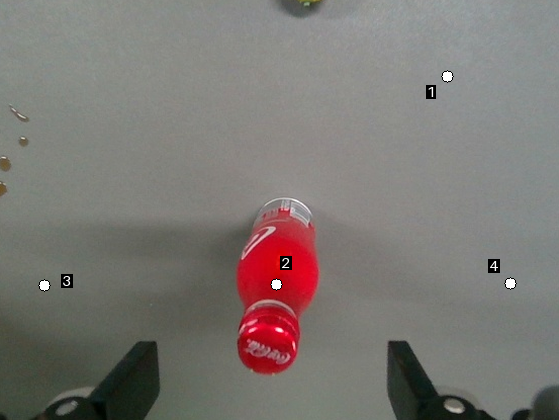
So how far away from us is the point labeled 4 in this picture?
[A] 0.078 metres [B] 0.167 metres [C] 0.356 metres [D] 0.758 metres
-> [C] 0.356 metres
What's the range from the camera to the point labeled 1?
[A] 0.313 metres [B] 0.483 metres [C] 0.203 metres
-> [A] 0.313 metres
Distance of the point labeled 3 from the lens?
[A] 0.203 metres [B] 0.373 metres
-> [B] 0.373 metres
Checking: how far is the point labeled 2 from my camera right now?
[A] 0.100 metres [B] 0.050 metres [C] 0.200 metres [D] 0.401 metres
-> [C] 0.200 metres
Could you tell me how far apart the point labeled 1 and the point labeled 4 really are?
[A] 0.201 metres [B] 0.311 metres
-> [A] 0.201 metres
